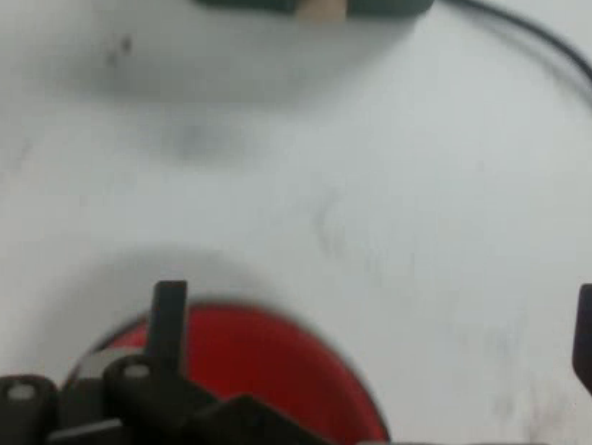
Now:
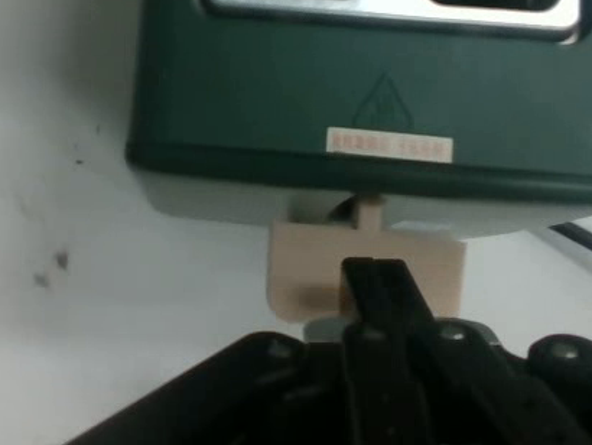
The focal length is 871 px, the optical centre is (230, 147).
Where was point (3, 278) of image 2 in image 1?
[83, 58]
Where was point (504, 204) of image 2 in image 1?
out of view
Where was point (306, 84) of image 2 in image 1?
out of view
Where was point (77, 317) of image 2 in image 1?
[139, 84]
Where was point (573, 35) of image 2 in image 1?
out of view
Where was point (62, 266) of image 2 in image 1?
[127, 51]
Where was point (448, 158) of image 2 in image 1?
out of view
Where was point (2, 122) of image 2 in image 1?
out of view
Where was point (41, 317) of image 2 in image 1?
[112, 84]
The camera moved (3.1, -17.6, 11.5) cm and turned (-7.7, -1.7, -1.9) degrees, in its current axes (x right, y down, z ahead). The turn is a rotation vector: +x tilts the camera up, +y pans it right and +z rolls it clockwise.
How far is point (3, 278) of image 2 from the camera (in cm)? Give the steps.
Match in image 1: (83, 58)
Lens distortion: small
Without the rotation = (83, 58) rotated by (7.7, 1.7, 1.9) degrees = (111, -67)
Disparity in y = -67 - 278 = -345 px
Pixels from centre = -67 - 147 = -214 px
Depth = (focal length · move down - pixels from centre · move ahead) / disparity = (871 · (-17.6) - (-214) · 11.5) / (-345) = (-15329.6 - (-2461)) / (-345) = -12868.6 / (-345) = 37.3 cm
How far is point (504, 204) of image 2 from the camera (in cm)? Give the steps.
Match in image 1: out of view, so can't triangulate
Depth by eye ≈ 22.8 cm
